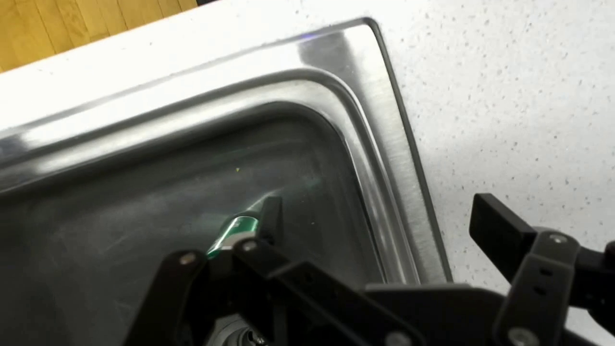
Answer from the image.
The spot at pixel (391, 91): more than 500 mm from the lens or not?
=> no
I'd like the distance from the camera to the table at pixel (518, 96).
=> The camera is 268 mm from the table at pixel (518, 96).
Give the depth of the spot at pixel (312, 88) relative to the camera.
=> About 267 mm from the camera.
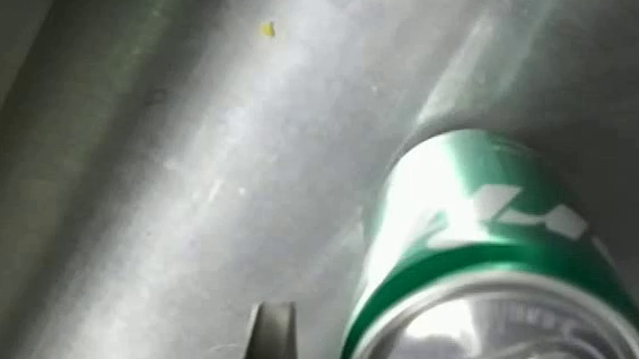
The spot at pixel (53, 273): more than 400 mm from the lens or not?
=> no
I'd like the distance from the camera to the spot at pixel (173, 177).
=> The camera is 244 mm from the spot at pixel (173, 177).
Give the depth of the spot at pixel (194, 311) relative to the camera.
=> About 253 mm from the camera.
